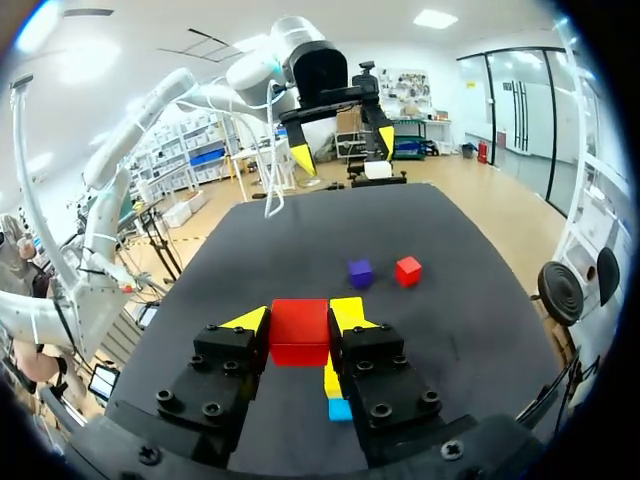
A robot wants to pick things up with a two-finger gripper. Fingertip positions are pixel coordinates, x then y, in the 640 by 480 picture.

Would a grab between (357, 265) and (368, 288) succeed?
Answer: Yes

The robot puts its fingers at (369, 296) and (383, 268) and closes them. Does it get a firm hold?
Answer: No

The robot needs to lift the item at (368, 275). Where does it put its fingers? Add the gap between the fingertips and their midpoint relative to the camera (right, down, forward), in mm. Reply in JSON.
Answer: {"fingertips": [[343, 279], [375, 273]], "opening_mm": 53, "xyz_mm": [84, 69, 324]}

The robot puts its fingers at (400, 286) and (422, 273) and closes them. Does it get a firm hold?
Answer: Yes

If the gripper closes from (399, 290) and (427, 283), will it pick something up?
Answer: No

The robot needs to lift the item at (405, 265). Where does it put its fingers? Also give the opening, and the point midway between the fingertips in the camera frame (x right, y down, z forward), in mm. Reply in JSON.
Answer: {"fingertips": [[387, 281], [423, 267]], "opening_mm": 72, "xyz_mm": [158, 65, 306]}

